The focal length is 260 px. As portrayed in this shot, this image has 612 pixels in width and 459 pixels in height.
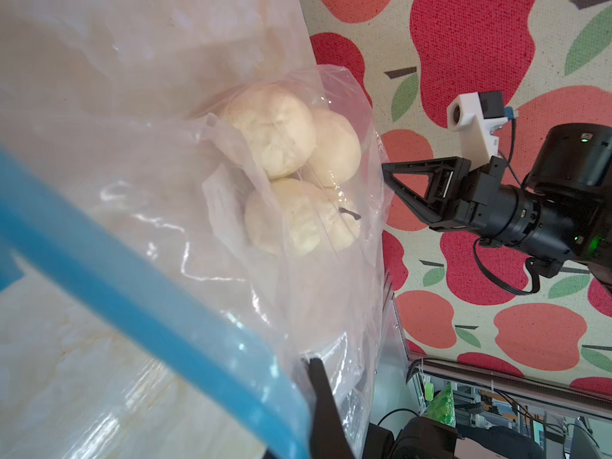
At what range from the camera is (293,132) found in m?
0.191

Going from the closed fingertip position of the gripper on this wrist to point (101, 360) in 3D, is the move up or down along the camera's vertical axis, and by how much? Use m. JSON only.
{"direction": "down", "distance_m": 0.024}

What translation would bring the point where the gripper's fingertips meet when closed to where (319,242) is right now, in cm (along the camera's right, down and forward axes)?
(1.1, -3.9, 11.8)

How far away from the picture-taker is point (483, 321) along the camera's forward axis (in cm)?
53.9

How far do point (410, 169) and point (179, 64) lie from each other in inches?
8.63

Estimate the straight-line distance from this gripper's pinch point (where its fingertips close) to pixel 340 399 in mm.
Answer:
195

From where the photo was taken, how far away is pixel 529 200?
0.227m

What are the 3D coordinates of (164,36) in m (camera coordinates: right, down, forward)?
(-0.104, -0.133, 0.187)

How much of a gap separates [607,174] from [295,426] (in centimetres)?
30.2

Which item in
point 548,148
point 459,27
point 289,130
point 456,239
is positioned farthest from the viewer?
point 456,239

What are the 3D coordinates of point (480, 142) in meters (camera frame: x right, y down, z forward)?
(0.161, -0.076, 0.233)

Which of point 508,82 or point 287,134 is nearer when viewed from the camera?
point 287,134

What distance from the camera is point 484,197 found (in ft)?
0.694

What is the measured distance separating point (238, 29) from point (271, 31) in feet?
0.185

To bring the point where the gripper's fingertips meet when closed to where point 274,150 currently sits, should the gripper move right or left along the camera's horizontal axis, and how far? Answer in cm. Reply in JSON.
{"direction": "left", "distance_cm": 2.5}

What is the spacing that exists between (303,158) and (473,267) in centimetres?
43.6

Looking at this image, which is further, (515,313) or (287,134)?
(515,313)

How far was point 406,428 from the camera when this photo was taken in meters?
0.335

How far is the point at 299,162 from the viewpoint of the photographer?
0.216m

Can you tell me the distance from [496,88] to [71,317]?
0.479 meters

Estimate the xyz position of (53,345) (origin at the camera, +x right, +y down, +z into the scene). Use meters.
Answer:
(-0.133, 0.057, 0.137)

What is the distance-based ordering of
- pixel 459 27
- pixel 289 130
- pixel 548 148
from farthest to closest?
pixel 459 27, pixel 548 148, pixel 289 130

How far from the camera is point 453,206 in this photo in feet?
0.734

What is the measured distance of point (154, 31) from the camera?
7.16 inches

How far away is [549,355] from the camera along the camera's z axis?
50.9 centimetres
